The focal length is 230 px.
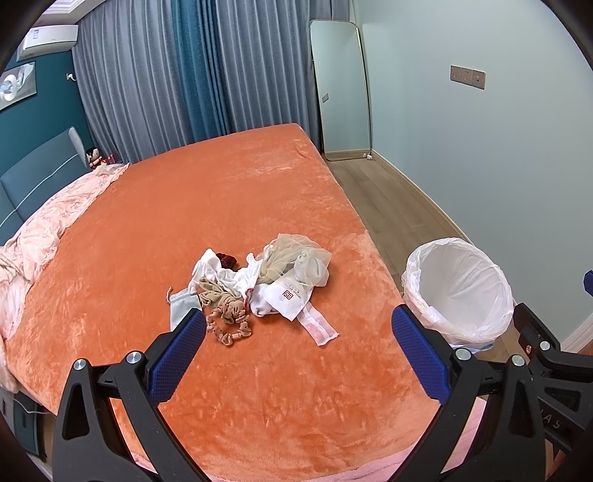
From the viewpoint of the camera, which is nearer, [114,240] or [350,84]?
[114,240]

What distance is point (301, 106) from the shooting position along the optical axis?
1.805m

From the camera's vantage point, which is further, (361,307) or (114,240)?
(114,240)

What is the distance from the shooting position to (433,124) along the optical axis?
43.43 inches

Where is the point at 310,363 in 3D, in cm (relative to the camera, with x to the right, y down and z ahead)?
(2.0, 18.6, 31.1)

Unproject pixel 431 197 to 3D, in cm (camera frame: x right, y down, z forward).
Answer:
(90.7, -29.1, 133.3)

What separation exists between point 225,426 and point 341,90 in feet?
7.650

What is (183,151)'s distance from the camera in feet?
4.408

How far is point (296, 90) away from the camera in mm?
1703

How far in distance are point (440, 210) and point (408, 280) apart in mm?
1171

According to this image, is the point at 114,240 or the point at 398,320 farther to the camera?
the point at 114,240

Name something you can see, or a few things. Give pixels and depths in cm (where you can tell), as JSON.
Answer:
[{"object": "pink quilt", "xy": [48, 230]}, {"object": "orange blanket", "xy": [222, 193], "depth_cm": 76.4}, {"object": "white liner", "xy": [415, 282], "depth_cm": 35.6}]

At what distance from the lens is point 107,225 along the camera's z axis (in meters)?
0.751

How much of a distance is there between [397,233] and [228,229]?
0.993m

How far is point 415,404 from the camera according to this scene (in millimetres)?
236

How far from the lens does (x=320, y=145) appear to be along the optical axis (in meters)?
2.076

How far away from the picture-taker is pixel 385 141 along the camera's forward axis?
1786mm

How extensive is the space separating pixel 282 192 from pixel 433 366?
0.684m
